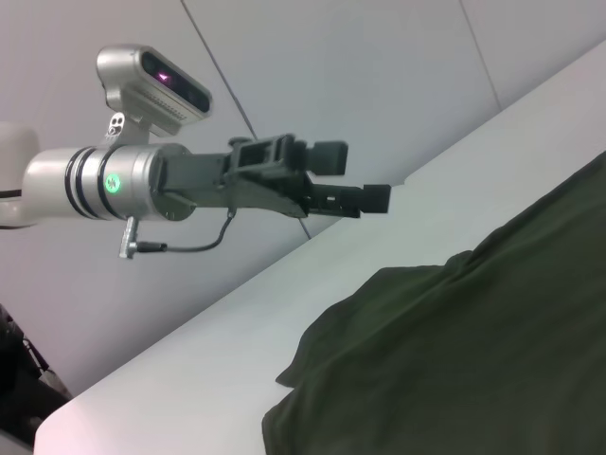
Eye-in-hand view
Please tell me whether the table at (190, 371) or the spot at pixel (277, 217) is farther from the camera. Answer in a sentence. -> The more distant is the spot at pixel (277, 217).
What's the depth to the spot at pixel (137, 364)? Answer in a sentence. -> The camera is 771 millimetres from the spot at pixel (137, 364).
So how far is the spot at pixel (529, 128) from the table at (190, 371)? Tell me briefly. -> approx 561 millimetres
